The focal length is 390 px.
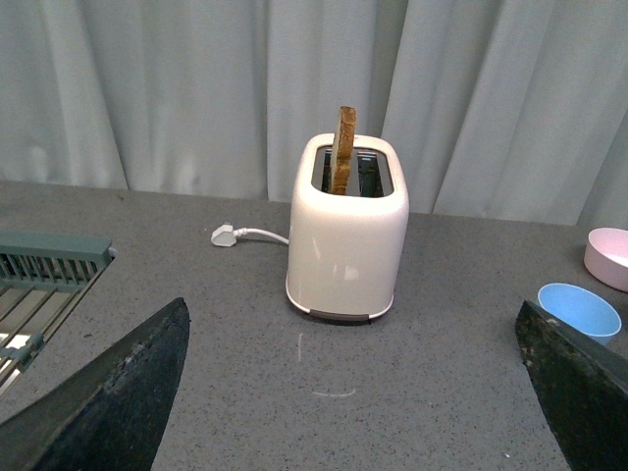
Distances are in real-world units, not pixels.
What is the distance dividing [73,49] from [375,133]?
49.3cm

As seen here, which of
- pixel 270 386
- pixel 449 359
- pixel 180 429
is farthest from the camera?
pixel 449 359

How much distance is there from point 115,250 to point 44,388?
0.240 metres

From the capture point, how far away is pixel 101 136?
0.681 m

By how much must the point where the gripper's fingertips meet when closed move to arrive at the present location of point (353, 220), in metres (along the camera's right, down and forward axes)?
(0.031, -0.040, 0.298)

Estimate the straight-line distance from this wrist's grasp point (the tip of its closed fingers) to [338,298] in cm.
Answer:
35.5

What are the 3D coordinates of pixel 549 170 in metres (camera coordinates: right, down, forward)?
(0.406, -0.122, 0.666)

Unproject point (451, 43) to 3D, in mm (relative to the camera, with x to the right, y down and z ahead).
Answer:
(203, -289, 569)

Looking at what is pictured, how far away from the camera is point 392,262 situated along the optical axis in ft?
1.440

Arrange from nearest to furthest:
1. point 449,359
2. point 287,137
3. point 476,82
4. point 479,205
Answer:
point 449,359, point 476,82, point 287,137, point 479,205

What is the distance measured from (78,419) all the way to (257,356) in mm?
388

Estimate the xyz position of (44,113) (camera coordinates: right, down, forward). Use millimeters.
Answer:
(-476, -227, 686)

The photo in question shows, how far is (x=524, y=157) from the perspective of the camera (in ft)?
2.168

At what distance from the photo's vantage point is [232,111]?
25.58 inches

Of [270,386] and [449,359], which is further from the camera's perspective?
[449,359]

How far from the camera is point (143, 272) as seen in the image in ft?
1.797

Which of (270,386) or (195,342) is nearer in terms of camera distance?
(270,386)

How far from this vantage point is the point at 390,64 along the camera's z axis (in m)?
0.596

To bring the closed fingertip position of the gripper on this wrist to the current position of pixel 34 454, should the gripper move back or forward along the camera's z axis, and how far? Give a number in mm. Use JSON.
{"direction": "back", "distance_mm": 46}

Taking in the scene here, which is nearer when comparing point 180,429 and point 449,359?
point 180,429

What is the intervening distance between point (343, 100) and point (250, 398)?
45.5 centimetres

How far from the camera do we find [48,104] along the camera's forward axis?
676mm

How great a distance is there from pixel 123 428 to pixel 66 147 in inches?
31.61

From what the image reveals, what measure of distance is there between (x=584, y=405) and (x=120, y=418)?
0.089 m

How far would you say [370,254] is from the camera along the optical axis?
0.420 metres

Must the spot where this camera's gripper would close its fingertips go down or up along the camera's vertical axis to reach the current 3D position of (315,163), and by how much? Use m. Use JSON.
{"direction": "up", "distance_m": 0.113}

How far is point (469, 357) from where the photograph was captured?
17.69 inches
